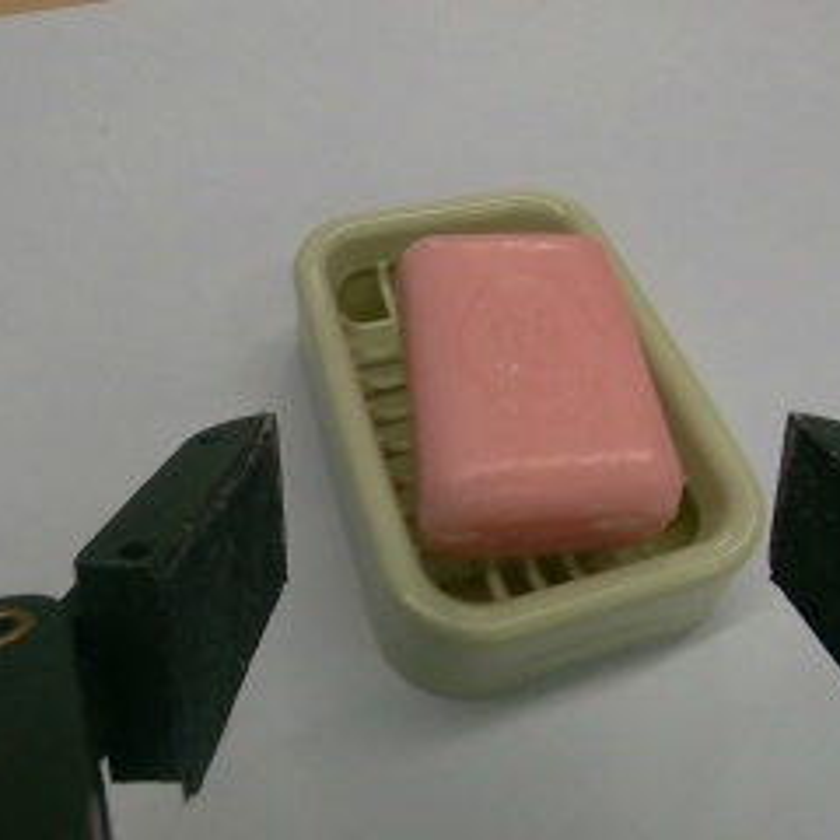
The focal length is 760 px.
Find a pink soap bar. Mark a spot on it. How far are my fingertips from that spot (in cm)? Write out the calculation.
Where the fingertips would meet: pixel (513, 470), depth ≈ 11.4 cm
Pink soap bar: pixel (547, 463), depth ≈ 15.2 cm
Ahead = object depth − fingertip depth = 15.2 − 11.4 = 3.8 cm
Right of the fingertips ≈ 1.0 cm
Down from the fingertips ≈ 0.1 cm
Total distance = √(ahead² + right² + down²) = √(3.8² + 1.0² + 0.1²) = 3.9 cm
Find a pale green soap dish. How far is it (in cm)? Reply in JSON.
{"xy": [491, 621], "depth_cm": 14.3}
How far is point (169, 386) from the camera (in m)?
0.207
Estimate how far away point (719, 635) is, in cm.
17.7
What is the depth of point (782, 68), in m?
0.326
